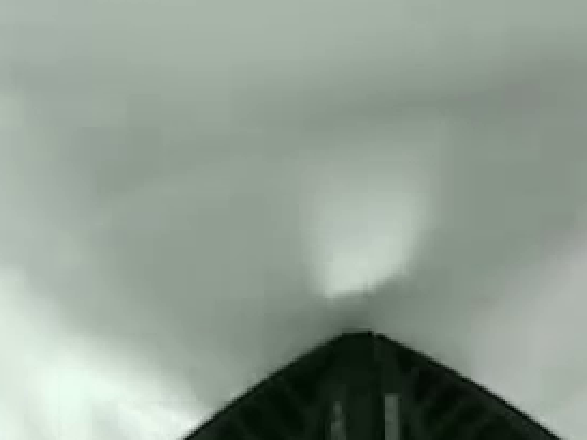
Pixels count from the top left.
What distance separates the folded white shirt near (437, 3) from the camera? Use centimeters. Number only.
12.2
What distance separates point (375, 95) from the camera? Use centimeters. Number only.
13.0
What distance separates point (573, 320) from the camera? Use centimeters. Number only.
14.1
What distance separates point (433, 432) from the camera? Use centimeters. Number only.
10.9
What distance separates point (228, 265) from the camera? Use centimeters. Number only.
13.8
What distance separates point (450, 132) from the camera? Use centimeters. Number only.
13.1
